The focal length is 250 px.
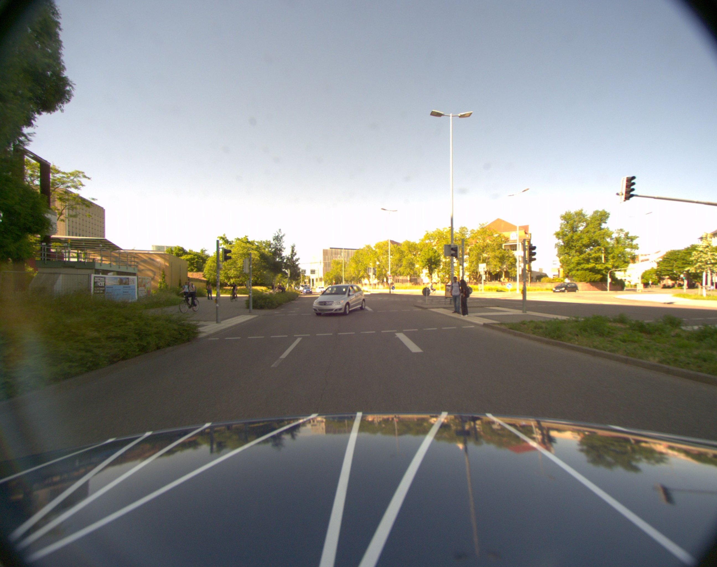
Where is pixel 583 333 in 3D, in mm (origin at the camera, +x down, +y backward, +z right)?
(1233, -6571, 5837)

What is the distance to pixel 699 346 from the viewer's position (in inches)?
218

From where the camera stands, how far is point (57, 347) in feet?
14.1

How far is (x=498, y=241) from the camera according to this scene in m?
66.4

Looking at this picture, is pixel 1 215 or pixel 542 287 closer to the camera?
pixel 1 215

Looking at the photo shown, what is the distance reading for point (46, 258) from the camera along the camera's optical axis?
563 inches

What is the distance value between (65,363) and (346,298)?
992cm

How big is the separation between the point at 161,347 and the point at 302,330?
4321 mm

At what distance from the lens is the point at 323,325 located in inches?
412

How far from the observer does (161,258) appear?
34923mm

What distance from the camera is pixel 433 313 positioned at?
43.0ft

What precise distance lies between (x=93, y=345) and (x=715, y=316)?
66.2ft

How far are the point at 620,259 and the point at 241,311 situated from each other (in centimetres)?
10165

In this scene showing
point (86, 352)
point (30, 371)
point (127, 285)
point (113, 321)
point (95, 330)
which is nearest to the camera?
point (30, 371)

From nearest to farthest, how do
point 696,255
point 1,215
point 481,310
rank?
1. point 1,215
2. point 481,310
3. point 696,255

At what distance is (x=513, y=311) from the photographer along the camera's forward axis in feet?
43.5

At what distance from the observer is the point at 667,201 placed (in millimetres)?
12469

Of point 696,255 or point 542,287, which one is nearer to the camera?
point 696,255

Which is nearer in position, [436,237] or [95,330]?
[95,330]

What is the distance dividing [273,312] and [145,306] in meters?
7.22

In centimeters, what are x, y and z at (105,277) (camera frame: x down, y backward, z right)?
(-50, -1477, -1495)

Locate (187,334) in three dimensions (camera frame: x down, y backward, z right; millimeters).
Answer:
(1313, -6928, -4748)

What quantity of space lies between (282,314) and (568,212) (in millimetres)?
88475
